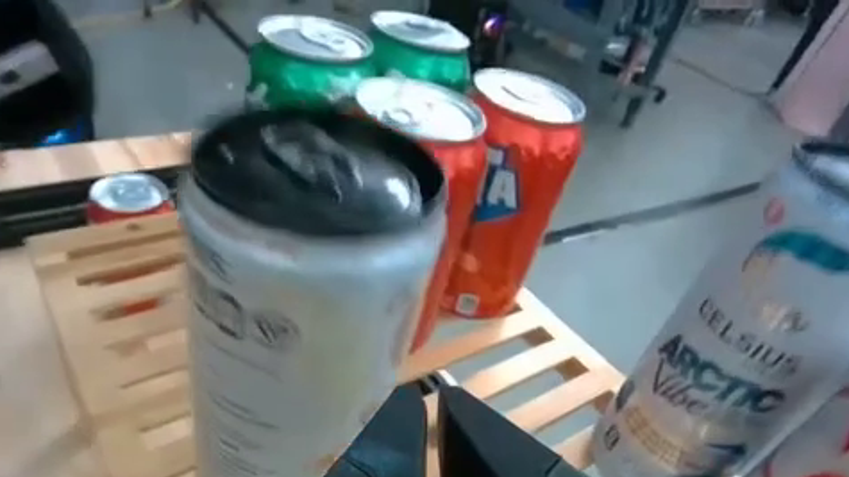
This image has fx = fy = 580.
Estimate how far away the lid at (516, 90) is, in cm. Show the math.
Physical size ~ 5.3 cm
Edges: (476, 75), (583, 116)
Size in the image = sqrt((583 - 476)**2 + (116 - 75)**2) = 115 px
Depth = focal length * physical size / size in the image = 580 * 5.3 / 115 = 26.7 cm
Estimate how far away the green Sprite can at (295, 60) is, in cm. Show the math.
Physical size ~ 5.5 cm
Edges: (251, 60), (370, 60)
Size in the image = 370 - 251 = 119 px
Depth = focal length * physical size / size in the image = 580 * 5.5 / 119 = 26.8 cm
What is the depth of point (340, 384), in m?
0.146
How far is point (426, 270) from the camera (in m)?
0.127
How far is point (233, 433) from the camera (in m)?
0.161
